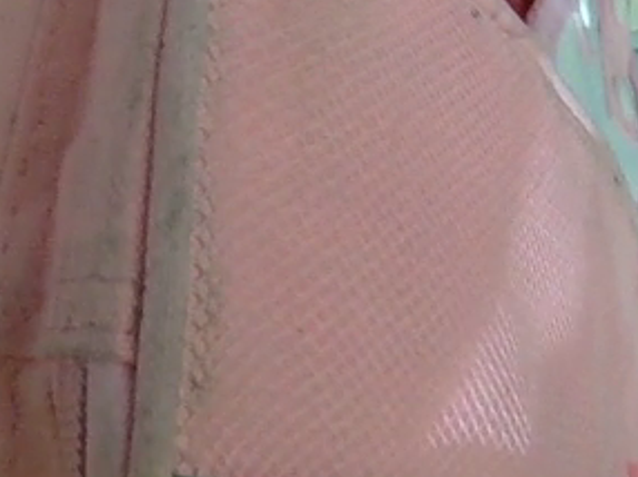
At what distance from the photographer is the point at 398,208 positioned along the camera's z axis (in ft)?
0.408

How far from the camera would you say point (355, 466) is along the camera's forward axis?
0.346 feet

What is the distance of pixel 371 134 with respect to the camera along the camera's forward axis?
4.81 inches

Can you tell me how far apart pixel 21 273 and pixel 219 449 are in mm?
30

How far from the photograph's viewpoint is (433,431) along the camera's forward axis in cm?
12.3

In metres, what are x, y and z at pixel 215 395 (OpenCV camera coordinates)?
(-0.011, 0.016, 0.088)

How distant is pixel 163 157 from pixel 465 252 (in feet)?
0.205

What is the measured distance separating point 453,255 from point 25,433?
71mm

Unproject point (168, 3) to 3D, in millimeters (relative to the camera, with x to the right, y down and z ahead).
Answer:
(-17, -26, 97)

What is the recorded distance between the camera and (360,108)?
0.121 metres

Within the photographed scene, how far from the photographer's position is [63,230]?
0.304 feet

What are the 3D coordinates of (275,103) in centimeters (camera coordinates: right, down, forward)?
(-0.5, -1.6, 10.6)

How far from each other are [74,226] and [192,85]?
20 mm

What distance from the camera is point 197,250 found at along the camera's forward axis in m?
0.089

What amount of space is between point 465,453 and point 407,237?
3.3 centimetres

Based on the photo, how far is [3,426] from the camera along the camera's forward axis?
0.091 meters

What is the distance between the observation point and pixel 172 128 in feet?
0.300
